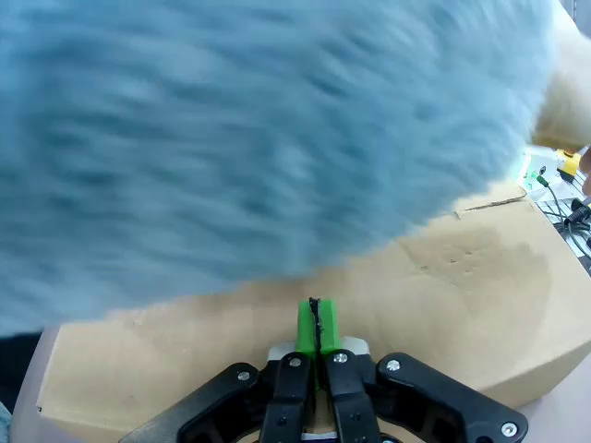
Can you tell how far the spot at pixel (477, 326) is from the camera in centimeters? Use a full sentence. The spot at pixel (477, 326) has a depth from the camera of 14.2 centimeters.
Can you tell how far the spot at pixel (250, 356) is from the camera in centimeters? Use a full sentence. The spot at pixel (250, 356) has a depth from the camera of 14.4 centimeters.
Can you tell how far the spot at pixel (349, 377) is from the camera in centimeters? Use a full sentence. The spot at pixel (349, 377) has a depth from the camera of 9.7 centimeters.
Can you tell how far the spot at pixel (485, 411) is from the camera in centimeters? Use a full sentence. The spot at pixel (485, 411) has a depth from the camera of 7.2 centimeters.
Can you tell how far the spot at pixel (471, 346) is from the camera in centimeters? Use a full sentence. The spot at pixel (471, 346) has a depth from the camera of 13.4 centimeters.
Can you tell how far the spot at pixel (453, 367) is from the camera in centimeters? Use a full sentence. The spot at pixel (453, 367) has a depth from the camera of 12.7 centimeters.
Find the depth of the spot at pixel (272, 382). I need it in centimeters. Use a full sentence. The spot at pixel (272, 382) has a depth from the camera of 10.3 centimeters.
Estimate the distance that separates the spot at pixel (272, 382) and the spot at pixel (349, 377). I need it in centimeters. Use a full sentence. A string stretched from the spot at pixel (272, 382) to the spot at pixel (349, 377) would measure 2.6 centimeters.
